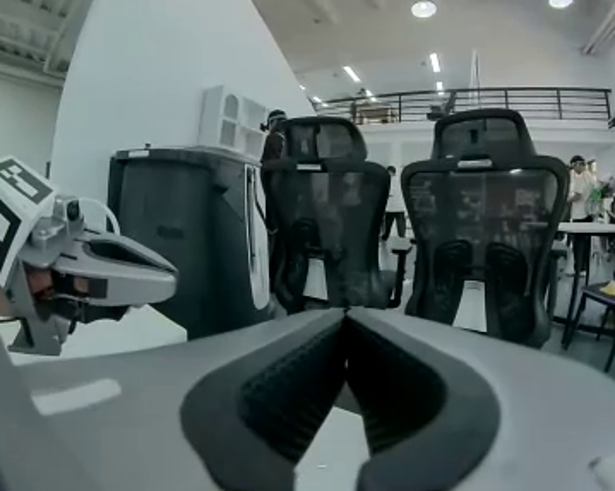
Q: At what distance from the camera does point <552, 197> appear? [cm]
A: 49.9
Q: Is point <538, 319> at a shallower depth than point <249, 339>? Write 1 for yes and 0 for no.
A: 0
Q: What's the z-distance of point <256, 129> from the camera? [cm]
A: 259.4
Q: Please report the distance between the lens and point <377, 300>. [cm]
A: 99.5
Q: In this photo, does point <165, 272> lie less than 30cm from the point the shot was taken from? Write 1 for yes and 0 for no.
A: 1
Q: What is the depth value of point <254, 166>? [cm]
A: 122.4
Q: Length of the straight line joining point <538, 319> and point <249, 339>? [cm]
A: 90.1
